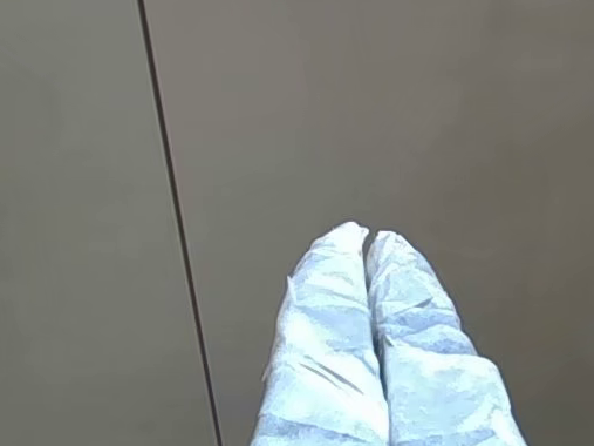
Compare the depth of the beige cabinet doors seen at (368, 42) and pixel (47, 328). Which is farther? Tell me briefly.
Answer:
Pixel (47, 328).
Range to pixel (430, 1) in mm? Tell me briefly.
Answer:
Its depth is about 554 mm.
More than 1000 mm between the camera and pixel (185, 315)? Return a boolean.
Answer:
false
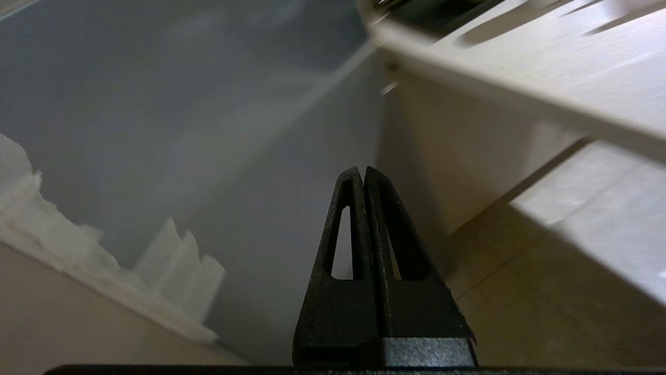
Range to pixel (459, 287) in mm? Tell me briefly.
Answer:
Its depth is about 1197 mm.
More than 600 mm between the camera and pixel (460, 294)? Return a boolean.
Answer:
true
